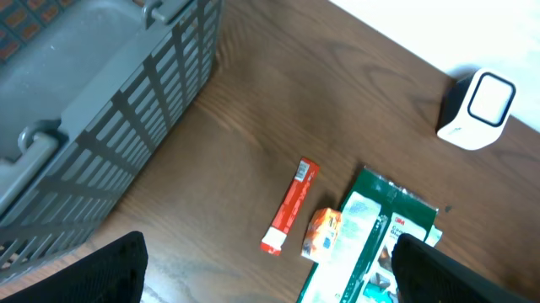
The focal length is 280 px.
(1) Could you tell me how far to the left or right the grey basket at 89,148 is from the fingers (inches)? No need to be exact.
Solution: left: 6 in
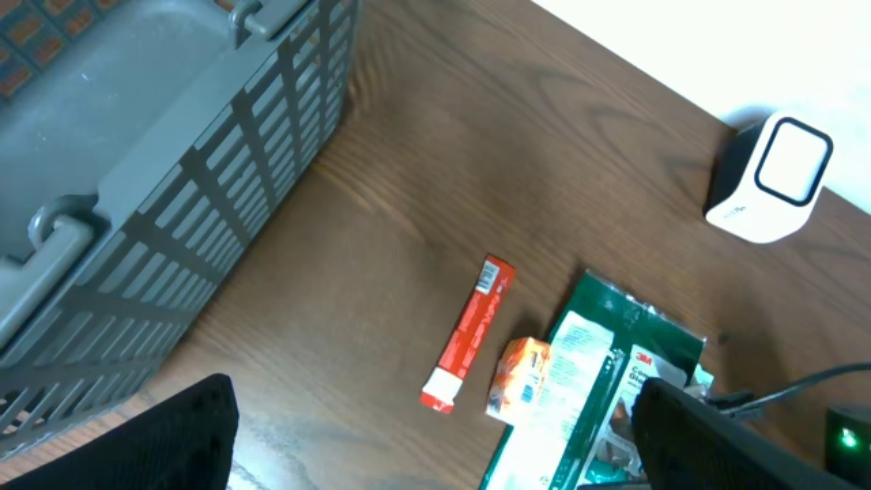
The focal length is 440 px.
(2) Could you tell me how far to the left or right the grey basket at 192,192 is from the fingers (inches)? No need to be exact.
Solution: left: 5 in
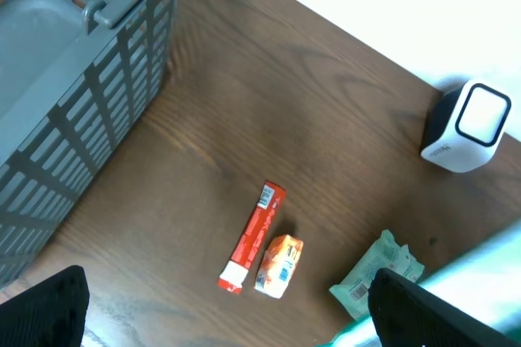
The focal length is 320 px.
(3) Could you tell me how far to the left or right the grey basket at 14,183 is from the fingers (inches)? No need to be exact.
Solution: left: 6 in
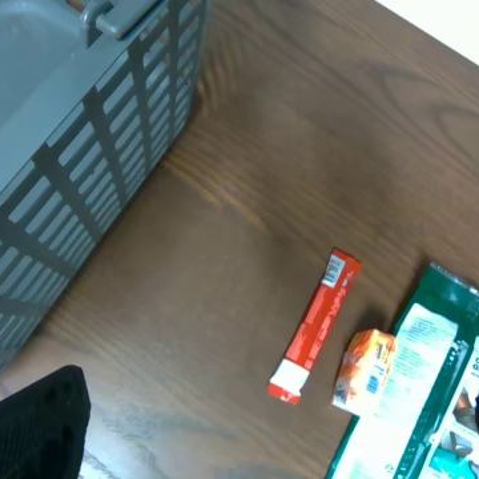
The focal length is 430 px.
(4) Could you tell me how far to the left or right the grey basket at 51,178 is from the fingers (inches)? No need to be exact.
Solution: left: 5 in
